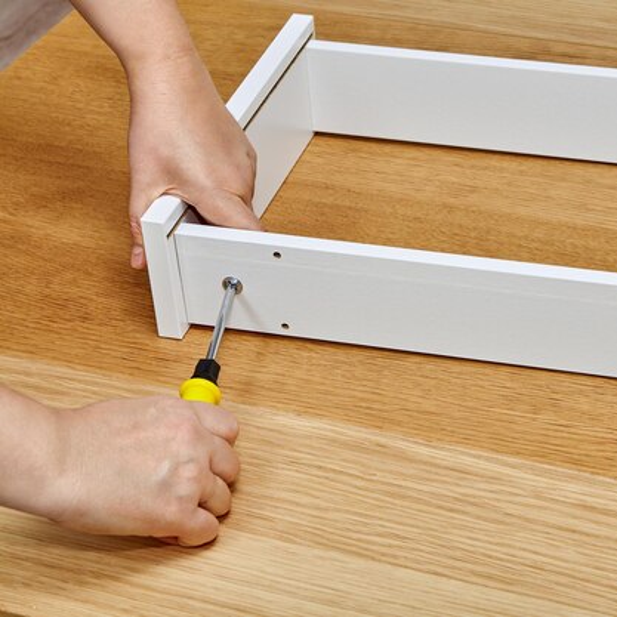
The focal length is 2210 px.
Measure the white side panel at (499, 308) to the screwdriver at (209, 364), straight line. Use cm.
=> 19.3 centimetres.
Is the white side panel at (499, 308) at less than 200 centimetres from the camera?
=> Yes.
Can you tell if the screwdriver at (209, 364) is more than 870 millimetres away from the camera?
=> Yes.
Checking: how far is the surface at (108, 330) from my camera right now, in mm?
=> 1521 millimetres.
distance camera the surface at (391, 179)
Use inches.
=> 65.5 inches.
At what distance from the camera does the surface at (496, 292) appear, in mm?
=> 1448 millimetres.
